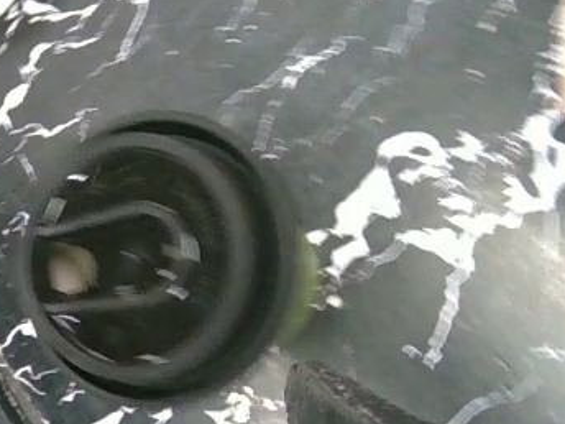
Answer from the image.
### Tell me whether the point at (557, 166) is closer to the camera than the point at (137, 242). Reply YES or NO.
NO

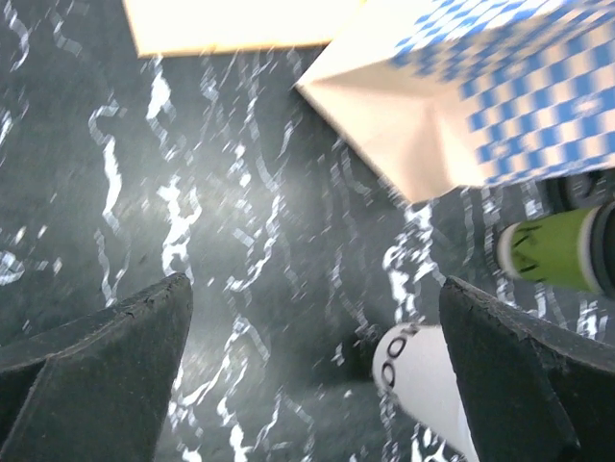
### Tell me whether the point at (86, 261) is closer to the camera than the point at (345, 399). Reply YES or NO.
YES

